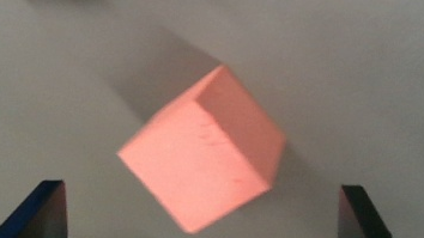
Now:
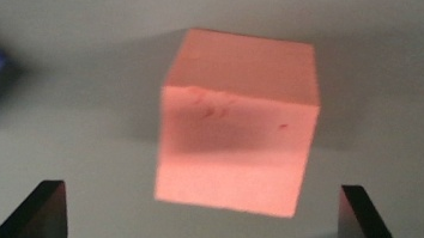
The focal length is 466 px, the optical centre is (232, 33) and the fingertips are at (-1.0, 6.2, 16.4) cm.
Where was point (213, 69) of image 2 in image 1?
[224, 111]
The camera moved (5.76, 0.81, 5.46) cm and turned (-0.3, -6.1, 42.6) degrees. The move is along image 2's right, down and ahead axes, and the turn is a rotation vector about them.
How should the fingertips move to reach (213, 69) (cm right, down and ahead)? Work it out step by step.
Match in image 1: (224, 111)
Lens distortion: small
With the camera's turn undone = (224, 111) rotated by (0.3, 6.1, -42.6) degrees = (324, 76)
Shift in x = 324 − 213 = 111 px
Pixels from centre = 324 − 232 = 92 px
Depth = (focal length × move right − pixels from centre × move ahead) / shift = (466 × 5.76 − 92 × 5.46) / 111 = (2684.16 − 502.32) / 111 = 2181.84 / 111 = 19.7 cm
Right of the camera = (x − centre x) × depth / focal length = (213 − 232) × 19.7 / 466 = -0.8 cm
Down from the camera = (y − centre y) × depth / focal length = (69 − 33) × 19.7 / 466 = 1.5 cm
Offset = (right, down, depth) − fingertips = (-0.8, 1.5, 19.7) − (-1.0, 6.2, 16.4) = (0.2, -4.7, 3.3) cm
Is that point where the fingertips would close? no
